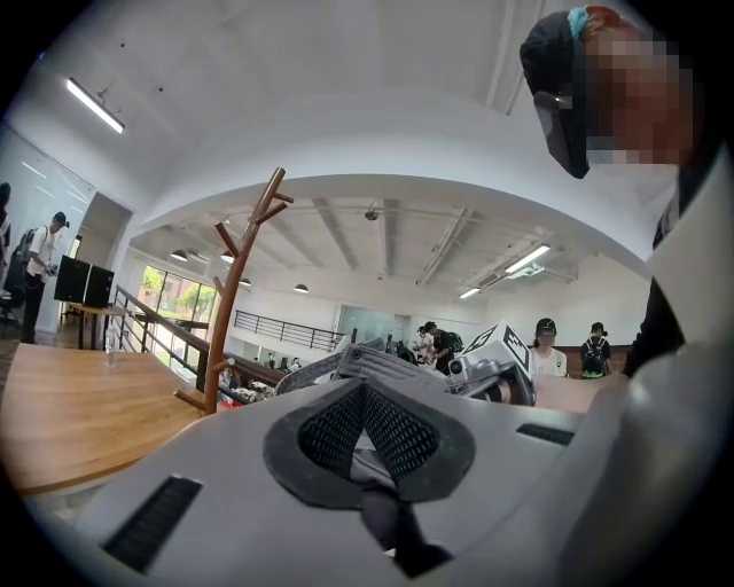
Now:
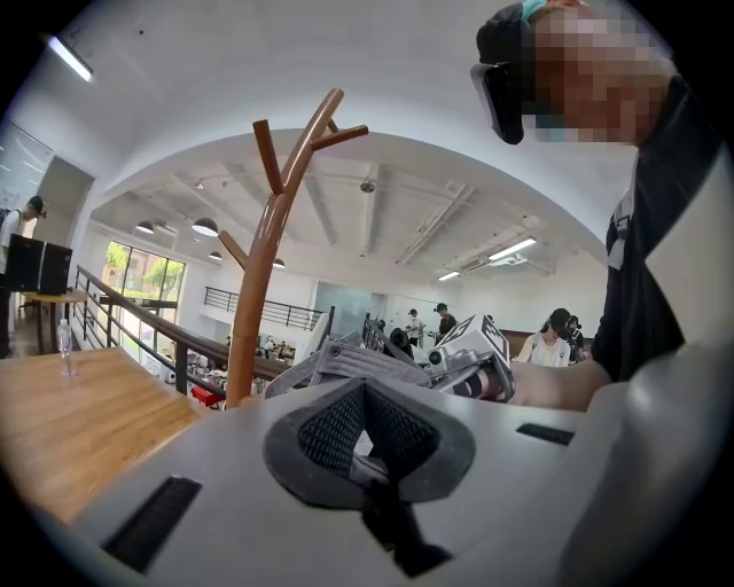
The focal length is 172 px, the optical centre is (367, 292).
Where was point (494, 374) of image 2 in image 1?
moved
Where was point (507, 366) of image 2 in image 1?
moved
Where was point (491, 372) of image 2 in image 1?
moved
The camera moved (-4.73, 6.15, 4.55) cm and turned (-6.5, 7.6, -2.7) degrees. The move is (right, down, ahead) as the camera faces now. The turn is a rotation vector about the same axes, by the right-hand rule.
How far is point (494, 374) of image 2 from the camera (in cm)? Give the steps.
Same point in image 1: it moved, so can't triangulate
Estimated depth ≈ 17.4 cm
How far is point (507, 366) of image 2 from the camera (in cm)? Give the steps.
Same point in image 1: it moved, so can't triangulate
Estimated depth ≈ 17.0 cm
